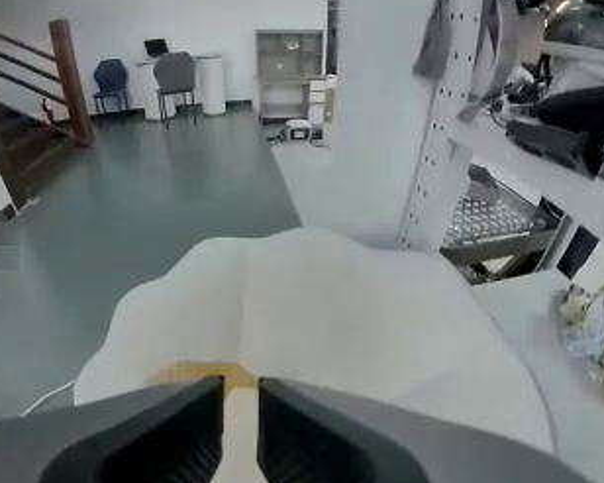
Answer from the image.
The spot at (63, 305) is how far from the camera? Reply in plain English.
90.5cm from the camera.
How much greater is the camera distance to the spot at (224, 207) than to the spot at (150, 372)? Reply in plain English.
It's 103.5cm deeper.
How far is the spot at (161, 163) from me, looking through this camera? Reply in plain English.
Around 203.1cm.
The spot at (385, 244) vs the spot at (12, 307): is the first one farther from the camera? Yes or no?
No.
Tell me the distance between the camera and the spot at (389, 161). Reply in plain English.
I'd estimate 56.0cm.
